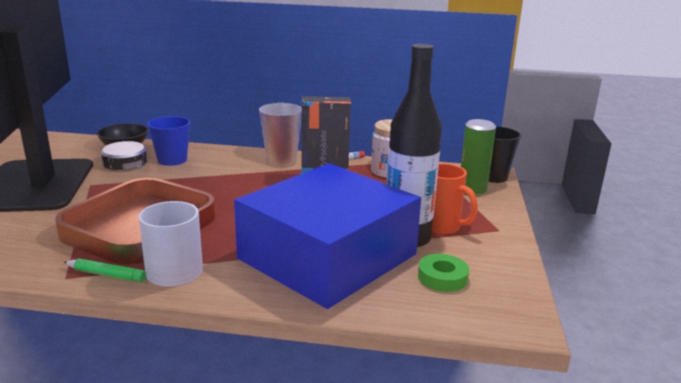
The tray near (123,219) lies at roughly 3 feet from the camera.
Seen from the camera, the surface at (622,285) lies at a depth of 7 feet.
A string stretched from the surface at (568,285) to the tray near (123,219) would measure 6 feet.
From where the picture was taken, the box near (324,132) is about 3 feet away.
